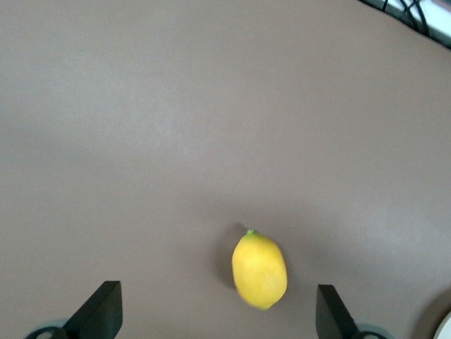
### Camera-to-lemon range? In millimeters, please. A rough figure will do. Write numbers in words.
three hundred seventy-two millimetres

### sideways offset the lemon vs gripper
In millimeters, please. A rough figure will do. Write numbers in words.
right: thirty-one millimetres

